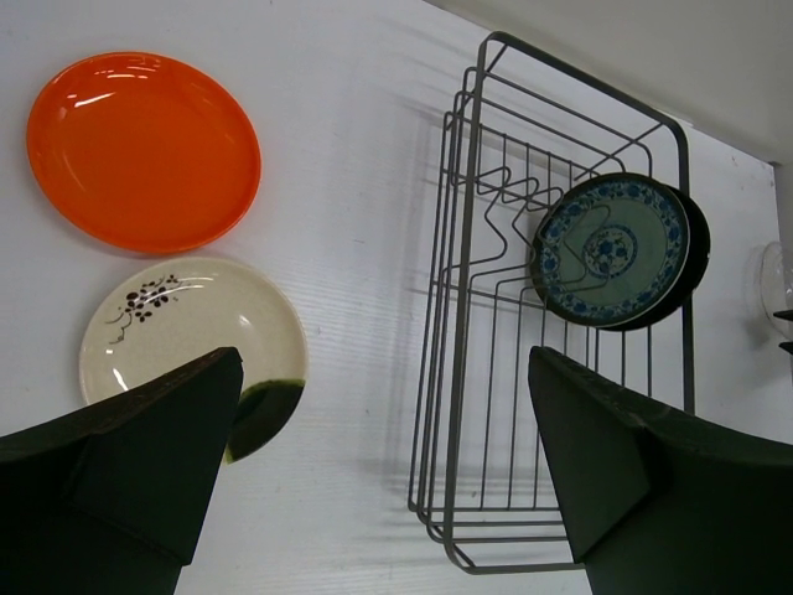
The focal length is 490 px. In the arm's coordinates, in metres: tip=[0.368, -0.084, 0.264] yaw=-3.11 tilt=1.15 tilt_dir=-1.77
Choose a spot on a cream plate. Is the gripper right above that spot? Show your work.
Cream plate: at (182, 309)
Where the gripper would land: (247, 387)
Error right in the image ≈ -0.050 m
Error up in the image ≈ 0.056 m
Image right, in the arm's axes = (cos(yaw), sin(yaw)) = (cos(-3.11), sin(-3.11)) = (-1.000, -0.032)
Image up, in the arm's axes = (-sin(yaw), cos(yaw)) = (0.032, -1.000)
Move = error right · image right + error up · image up = -0.050 · (-1.000, -0.032) + 0.056 · (0.032, -1.000) = (0.052, -0.054) m
New position = tip + move = (0.368, -0.084) + (0.052, -0.054) = (0.420, -0.138) m
Distance to move = √(0.052² + (-0.054)²) = 0.075 m
Lined up (within 0.02 m)? 0.075 ≥ 0.02, so no
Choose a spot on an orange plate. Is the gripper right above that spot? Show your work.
Orange plate: at (144, 149)
Where the gripper would land: (247, 387)
Error right in the image ≈ -0.087 m
Error up in the image ≈ 0.174 m
Image right, in the arm's axes = (cos(yaw), sin(yaw)) = (cos(-3.11), sin(-3.11)) = (-1.000, -0.032)
Image up, in the arm's axes = (-sin(yaw), cos(yaw)) = (0.032, -1.000)
Move = error right · image right + error up · image up = -0.087 · (-1.000, -0.032) + 0.174 · (0.032, -1.000) = (0.093, -0.171) m
New position = tip + move = (0.368, -0.084) + (0.093, -0.171) = (0.461, -0.255) m
Distance to move = √(0.093² + (-0.171)²) = 0.195 m
Lined up (within 0.02 m)? 0.195 ≥ 0.02, so no
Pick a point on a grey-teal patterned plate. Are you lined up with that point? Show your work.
Grey-teal patterned plate: at (612, 242)
Where the gripper would land: (247, 387)
Error right in the image ≈ 0.314 m
Error up in the image ≈ 0.135 m
Image right, in the arm's axes = (cos(yaw), sin(yaw)) = (cos(-3.11), sin(-3.11)) = (-1.000, -0.032)
Image up, in the arm's axes = (-sin(yaw), cos(yaw)) = (0.032, -1.000)
Move = error right · image right + error up · image up = 0.314 · (-1.000, -0.032) + 0.135 · (0.032, -1.000) = (-0.310, -0.145) m
New position = tip + move = (0.368, -0.084) + (-0.310, -0.145) = (0.058, -0.229) m
Distance to move = √((-0.310)² + (-0.145)²) = 0.342 m
Lined up (within 0.02 m)? 0.342 ≥ 0.02, so no
